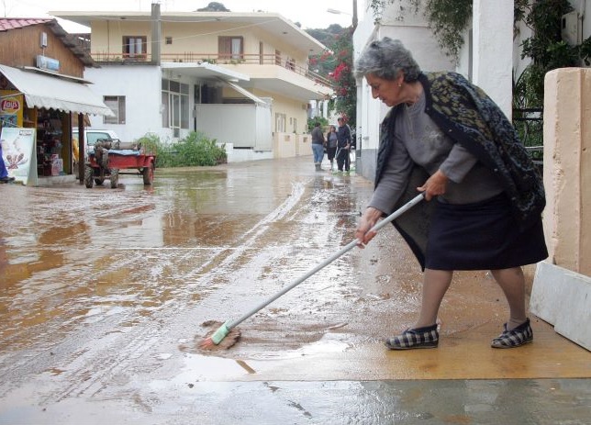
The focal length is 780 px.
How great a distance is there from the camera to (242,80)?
129ft

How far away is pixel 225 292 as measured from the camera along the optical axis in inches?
242

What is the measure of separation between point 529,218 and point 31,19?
17.5m

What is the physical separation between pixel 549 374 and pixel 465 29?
12.4 meters

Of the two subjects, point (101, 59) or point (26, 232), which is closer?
point (26, 232)

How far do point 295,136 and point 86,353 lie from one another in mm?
46264

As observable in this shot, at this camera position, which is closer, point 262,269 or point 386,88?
point 386,88

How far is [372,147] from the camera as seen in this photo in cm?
2014

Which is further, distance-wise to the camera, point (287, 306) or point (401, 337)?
point (287, 306)

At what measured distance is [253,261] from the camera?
756 centimetres

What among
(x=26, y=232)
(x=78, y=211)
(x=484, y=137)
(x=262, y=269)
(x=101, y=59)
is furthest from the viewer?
(x=101, y=59)

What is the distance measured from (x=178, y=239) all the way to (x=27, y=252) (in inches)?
68.2

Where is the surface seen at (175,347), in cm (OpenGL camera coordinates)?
(-71, -80, -461)

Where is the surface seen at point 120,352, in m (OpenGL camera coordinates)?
(-1.02, -0.81, -4.52)

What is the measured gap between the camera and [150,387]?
3.89 meters

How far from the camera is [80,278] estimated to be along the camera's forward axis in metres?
6.72

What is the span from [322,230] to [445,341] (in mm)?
5223

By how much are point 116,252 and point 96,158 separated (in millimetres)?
10451

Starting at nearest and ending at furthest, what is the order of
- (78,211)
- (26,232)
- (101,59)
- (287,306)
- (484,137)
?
(484,137), (287,306), (26,232), (78,211), (101,59)

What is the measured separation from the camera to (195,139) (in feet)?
105

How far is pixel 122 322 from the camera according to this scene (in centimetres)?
519

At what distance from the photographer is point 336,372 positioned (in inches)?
161

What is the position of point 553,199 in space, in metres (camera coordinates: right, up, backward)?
(1.72, 0.09, -5.17)
